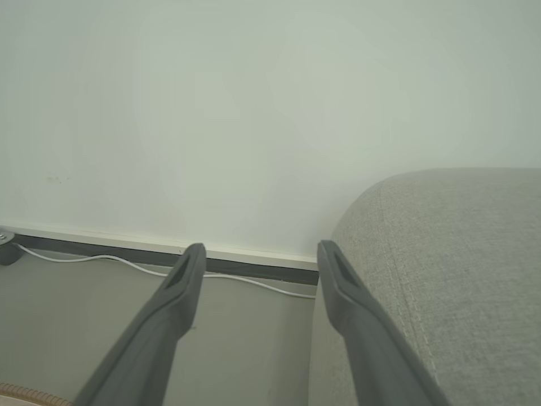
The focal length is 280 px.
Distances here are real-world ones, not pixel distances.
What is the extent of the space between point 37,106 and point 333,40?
51.0cm

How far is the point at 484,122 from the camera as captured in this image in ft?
1.27

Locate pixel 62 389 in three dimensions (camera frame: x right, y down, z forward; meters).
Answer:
(-0.341, 0.305, 0.402)

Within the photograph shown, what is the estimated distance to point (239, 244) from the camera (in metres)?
0.59

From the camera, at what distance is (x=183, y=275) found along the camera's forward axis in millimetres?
89

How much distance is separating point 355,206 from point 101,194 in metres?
0.52

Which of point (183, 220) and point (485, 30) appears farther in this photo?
point (183, 220)

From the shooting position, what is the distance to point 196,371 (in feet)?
1.44

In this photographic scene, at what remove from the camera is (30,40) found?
41.8cm

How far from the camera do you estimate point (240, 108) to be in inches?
16.92

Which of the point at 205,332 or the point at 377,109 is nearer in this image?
the point at 377,109

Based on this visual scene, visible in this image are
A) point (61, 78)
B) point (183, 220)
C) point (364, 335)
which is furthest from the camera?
point (183, 220)

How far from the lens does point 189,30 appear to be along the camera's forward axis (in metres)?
0.38

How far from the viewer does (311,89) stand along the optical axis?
0.40 meters

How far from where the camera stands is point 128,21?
38.6cm

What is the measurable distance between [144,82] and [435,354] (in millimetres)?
481

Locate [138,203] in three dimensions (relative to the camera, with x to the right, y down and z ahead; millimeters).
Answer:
(-277, 0, 566)

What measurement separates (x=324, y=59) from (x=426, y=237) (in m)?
0.28

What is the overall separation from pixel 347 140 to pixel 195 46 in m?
0.25

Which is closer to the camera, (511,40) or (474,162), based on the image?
(511,40)

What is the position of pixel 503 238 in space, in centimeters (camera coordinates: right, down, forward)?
(14.7, 2.2, 17.6)

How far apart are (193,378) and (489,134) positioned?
1.895 feet

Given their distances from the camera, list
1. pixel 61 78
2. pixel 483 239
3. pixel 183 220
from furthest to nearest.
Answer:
1. pixel 183 220
2. pixel 61 78
3. pixel 483 239
